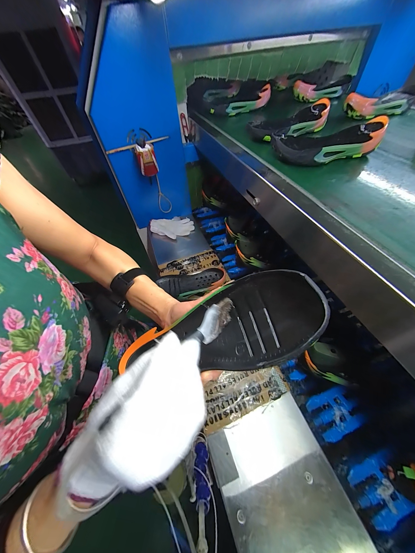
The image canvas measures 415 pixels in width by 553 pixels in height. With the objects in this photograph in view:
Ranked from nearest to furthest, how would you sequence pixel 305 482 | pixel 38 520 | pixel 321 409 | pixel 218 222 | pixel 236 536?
pixel 38 520, pixel 236 536, pixel 305 482, pixel 321 409, pixel 218 222

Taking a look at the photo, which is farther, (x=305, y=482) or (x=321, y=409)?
(x=321, y=409)

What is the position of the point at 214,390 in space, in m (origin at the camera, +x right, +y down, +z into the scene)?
(0.019, 0.301, 0.495)

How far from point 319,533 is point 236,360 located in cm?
46.2

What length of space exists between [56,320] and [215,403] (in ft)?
1.437

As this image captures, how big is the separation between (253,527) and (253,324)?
453mm

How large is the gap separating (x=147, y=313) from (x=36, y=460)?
19.5cm

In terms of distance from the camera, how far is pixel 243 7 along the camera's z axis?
643 mm

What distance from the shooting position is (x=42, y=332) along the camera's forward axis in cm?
17.3

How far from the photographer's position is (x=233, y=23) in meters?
0.672

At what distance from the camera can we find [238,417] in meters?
0.461

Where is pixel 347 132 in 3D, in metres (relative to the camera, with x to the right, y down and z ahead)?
(0.345, -0.353, 0.468)

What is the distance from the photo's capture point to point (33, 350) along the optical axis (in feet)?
0.531

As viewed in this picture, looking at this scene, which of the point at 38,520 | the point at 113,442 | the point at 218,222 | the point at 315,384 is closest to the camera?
the point at 113,442

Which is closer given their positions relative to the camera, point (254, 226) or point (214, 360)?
point (214, 360)

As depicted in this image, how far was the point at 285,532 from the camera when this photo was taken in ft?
1.171

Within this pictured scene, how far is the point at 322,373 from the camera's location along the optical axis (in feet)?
1.604

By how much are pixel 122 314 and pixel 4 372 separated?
19.3 centimetres

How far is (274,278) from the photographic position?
0.203 meters

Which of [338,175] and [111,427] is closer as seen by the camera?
[111,427]

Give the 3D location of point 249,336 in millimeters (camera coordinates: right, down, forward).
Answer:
(47, 67, 209)

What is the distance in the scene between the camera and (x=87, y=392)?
0.905 feet

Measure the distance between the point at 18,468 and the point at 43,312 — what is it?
0.133 metres
